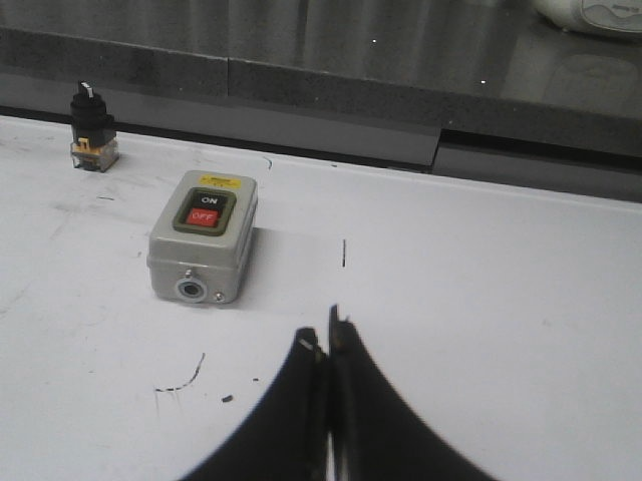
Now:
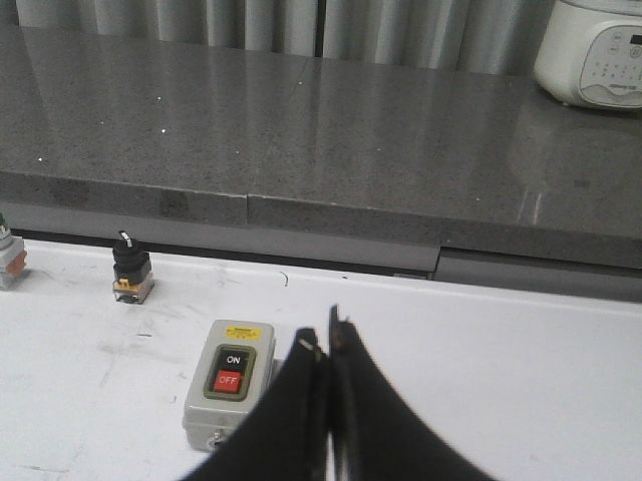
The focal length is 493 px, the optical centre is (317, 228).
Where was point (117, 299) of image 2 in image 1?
[76, 165]
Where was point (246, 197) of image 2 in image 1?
[227, 61]
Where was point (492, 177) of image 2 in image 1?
[496, 69]
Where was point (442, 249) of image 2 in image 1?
[443, 135]
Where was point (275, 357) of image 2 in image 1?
[256, 226]
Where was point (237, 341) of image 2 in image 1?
[213, 186]
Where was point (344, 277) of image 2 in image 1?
[334, 165]
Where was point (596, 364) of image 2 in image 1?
[607, 249]
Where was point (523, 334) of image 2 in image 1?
[527, 221]
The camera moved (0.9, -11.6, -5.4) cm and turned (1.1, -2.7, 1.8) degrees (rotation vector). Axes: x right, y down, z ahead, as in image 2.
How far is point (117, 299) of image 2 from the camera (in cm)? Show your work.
In image 1: (76, 165)
Lens distortion: small
Corrected for the turn = (76, 165) rotated by (-1.1, 2.7, -1.8) degrees = (103, 183)
Shift in y = 183 - 299 = -116 px
Pixels from centre = 183 - 228 = -45 px
Depth = (focal length * move down - pixels from centre * move ahead) / shift = (493 * (-11.6) - (-45) * (-5.4)) / (-116) = (-5718.8 - 243) / (-116) = -5961.8 / (-116) = 51.4 cm
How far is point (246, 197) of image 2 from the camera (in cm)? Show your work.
In image 1: (227, 61)
Lens distortion: small
Corrected for the turn = (227, 61) rotated by (-1.1, 2.7, -1.8) degrees = (246, 75)
Shift in y = 75 - 197 = -122 px
Pixels from centre = 75 - 228 = -153 px
Depth = (focal length * move down - pixels from centre * move ahead) / shift = (493 * (-11.6) - (-153) * (-5.4)) / (-122) = (-5718.8 - 826.2) / (-122) = -6545 / (-122) = 53.6 cm
